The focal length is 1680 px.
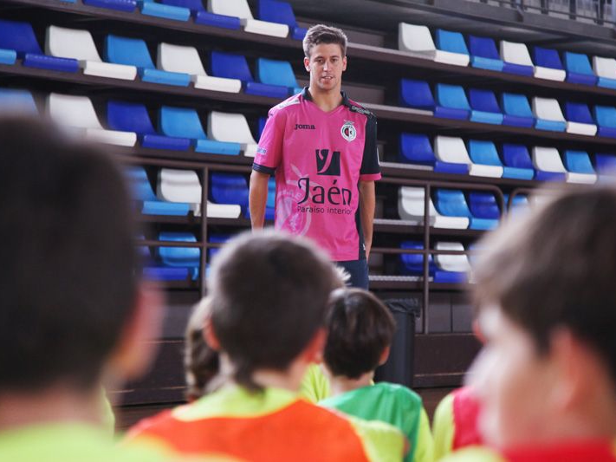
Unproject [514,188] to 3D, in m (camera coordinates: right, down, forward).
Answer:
(1.48, -0.30, 12.07)

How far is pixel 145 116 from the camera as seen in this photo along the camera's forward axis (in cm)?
924

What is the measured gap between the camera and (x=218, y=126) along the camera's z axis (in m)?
9.56

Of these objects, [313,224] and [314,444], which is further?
[313,224]

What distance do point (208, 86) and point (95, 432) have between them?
853 centimetres

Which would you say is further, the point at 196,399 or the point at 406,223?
the point at 406,223

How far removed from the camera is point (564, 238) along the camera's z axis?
3.51 ft

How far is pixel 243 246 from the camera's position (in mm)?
2140

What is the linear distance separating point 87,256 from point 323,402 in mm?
2077

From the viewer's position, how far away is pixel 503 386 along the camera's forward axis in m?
1.11

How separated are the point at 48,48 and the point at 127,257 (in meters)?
7.80

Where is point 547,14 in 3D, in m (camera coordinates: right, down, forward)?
(1.79, -1.62, 12.59)

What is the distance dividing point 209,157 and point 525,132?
9.90 ft

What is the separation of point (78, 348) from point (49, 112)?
7.72m

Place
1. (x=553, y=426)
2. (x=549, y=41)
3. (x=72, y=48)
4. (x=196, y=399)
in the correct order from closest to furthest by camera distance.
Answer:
(x=553, y=426)
(x=196, y=399)
(x=72, y=48)
(x=549, y=41)

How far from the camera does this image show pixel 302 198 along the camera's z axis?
5.92 meters

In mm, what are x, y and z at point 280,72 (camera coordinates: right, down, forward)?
(-165, -944, 10025)

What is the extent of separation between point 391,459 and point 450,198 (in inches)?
342

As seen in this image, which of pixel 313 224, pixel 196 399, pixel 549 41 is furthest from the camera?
pixel 549 41

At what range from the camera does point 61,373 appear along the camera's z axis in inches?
36.1

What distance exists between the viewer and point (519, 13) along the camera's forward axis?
11829 millimetres

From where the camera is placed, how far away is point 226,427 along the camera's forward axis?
1798 millimetres

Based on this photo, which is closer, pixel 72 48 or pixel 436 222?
pixel 72 48
